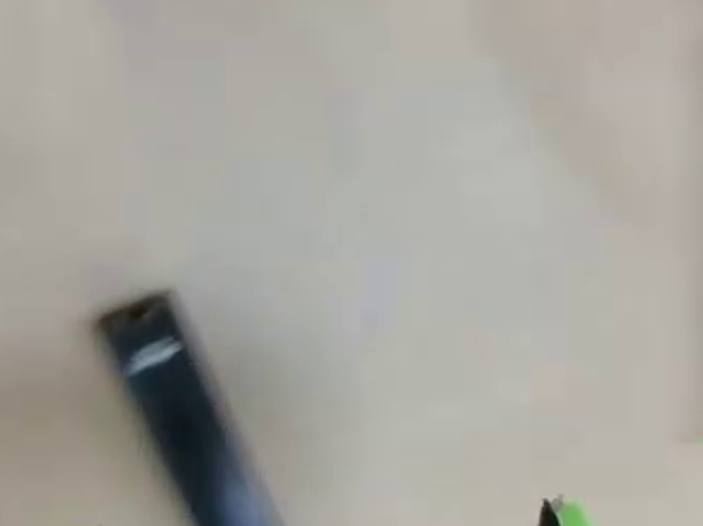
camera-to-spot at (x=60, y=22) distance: 27.7 centimeters.
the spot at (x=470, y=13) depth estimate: 33.4 centimeters.
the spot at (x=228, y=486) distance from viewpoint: 25.9 centimeters.
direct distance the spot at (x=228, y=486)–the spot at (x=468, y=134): 18.2 centimeters.
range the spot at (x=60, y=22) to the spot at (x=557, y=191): 23.0 centimeters.
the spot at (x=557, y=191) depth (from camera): 35.2 centimeters.
